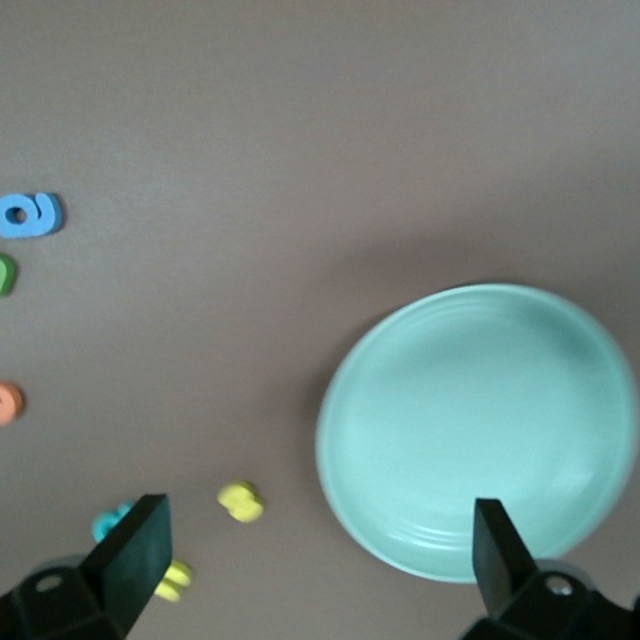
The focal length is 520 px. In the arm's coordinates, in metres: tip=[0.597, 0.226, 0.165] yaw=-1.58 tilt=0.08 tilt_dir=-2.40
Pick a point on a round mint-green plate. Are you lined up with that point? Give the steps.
Round mint-green plate: pixel (488, 390)
Going straight down, the gripper lands at: (325, 369)
Gap right in the image ≈ 0.105 m
Gap up in the image ≈ -0.015 m
Image right, in the arm's axes = (cos(yaw), sin(yaw)) = (cos(-1.58), sin(-1.58)) = (-0.009, -1.000)
Image up, in the arm's axes = (-sin(yaw), cos(yaw)) = (1.000, -0.009)
Move = gap right × image right + gap up × image up = 0.105 × (-0.009, -1.000) + (-0.015) × (1.000, -0.009) = (-0.016, -0.105) m
Goal = tip + move = (0.597, 0.226) + (-0.016, -0.105) = (0.581, 0.121) m
Distance to move = √((-0.016)² + (-0.105)²) = 0.106 m
Lined up (within 0.02 m)? 0.106 ≥ 0.02, so no
